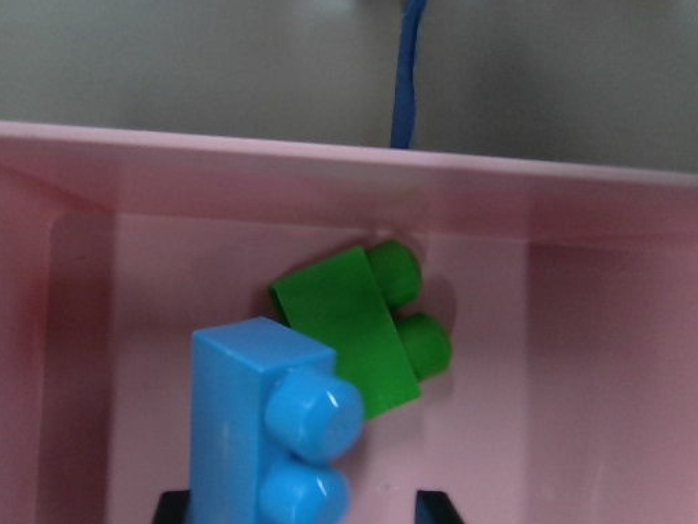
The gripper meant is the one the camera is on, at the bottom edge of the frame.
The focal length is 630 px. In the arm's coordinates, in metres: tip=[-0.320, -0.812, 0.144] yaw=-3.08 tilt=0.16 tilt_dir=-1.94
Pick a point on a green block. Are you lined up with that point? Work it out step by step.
Green block: at (336, 301)
Where the gripper would land: (299, 490)
Offset right in the image: about 0.026 m
Offset up in the image: about 0.057 m
Image right, in the arm's axes = (cos(yaw), sin(yaw)) = (cos(-3.08), sin(-3.08)) = (-0.998, -0.062)
Image up, in the arm's axes = (-sin(yaw), cos(yaw)) = (0.062, -0.998)
Move = offset right * image right + offset up * image up = 0.026 * (-0.998, -0.062) + 0.057 * (0.062, -0.998) = (-0.022, -0.058) m
Goal = tip + move = (-0.320, -0.812) + (-0.022, -0.058) = (-0.342, -0.870) m
Distance to move = sqrt((-0.022)^2 + (-0.058)^2) = 0.062 m
Lined up (within 0.02 m)? 0.062 >= 0.02, so no
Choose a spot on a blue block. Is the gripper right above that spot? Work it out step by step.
Blue block: at (276, 414)
Where the gripper would land: (299, 490)
Offset right in the image: about -0.007 m
Offset up in the image: about 0.021 m
Image right, in the arm's axes = (cos(yaw), sin(yaw)) = (cos(-3.08), sin(-3.08)) = (-0.998, -0.062)
Image up, in the arm's axes = (-sin(yaw), cos(yaw)) = (0.062, -0.998)
Move = offset right * image right + offset up * image up = -0.007 * (-0.998, -0.062) + 0.021 * (0.062, -0.998) = (0.008, -0.021) m
Goal = tip + move = (-0.320, -0.812) + (0.008, -0.021) = (-0.312, -0.833) m
Distance to move = sqrt(0.008^2 + (-0.021)^2) = 0.022 m
Lined up (within 0.02 m)? 0.022 >= 0.02, so no
